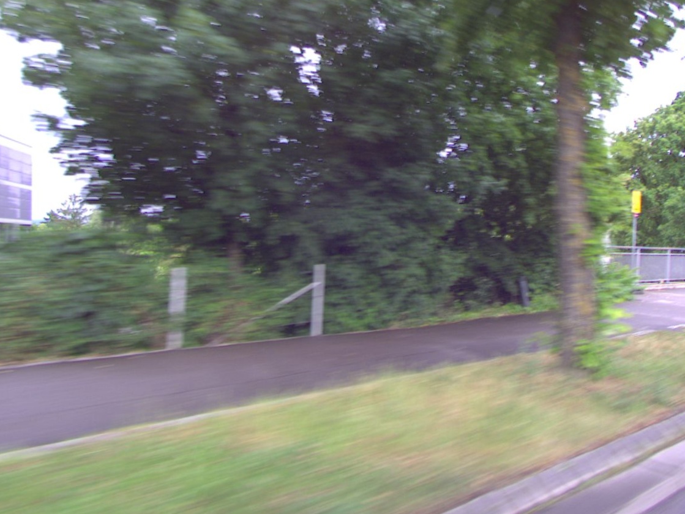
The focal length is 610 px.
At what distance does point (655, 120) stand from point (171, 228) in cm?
3252

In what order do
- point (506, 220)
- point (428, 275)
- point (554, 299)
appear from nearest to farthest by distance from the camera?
point (554, 299)
point (428, 275)
point (506, 220)

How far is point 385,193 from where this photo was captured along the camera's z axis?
1022 centimetres

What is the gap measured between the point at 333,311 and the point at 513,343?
325cm

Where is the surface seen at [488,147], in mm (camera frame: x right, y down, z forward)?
(2924, -2090, 12111)

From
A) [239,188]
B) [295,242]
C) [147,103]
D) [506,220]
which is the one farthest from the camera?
[506,220]

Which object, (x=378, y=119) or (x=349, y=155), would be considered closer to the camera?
(x=378, y=119)

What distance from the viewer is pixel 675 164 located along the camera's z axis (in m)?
34.6

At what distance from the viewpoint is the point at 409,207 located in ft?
36.2

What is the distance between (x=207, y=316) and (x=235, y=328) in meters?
0.48

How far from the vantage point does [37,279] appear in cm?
748

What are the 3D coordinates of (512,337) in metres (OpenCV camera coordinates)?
(2.63, 1.19, 9.43)

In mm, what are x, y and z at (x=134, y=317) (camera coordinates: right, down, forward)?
(-2866, 793, 8377)

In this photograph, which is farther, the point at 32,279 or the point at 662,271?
the point at 662,271

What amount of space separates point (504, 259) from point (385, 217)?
5051 millimetres

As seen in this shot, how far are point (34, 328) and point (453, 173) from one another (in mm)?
6997

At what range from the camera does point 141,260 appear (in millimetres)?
9074

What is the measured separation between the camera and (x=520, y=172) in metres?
12.5

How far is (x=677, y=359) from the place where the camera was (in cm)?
774

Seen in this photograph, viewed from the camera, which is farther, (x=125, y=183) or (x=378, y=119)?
(x=125, y=183)

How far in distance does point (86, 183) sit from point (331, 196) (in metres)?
4.25

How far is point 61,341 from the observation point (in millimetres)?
7472

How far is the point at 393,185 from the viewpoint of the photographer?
35.0ft
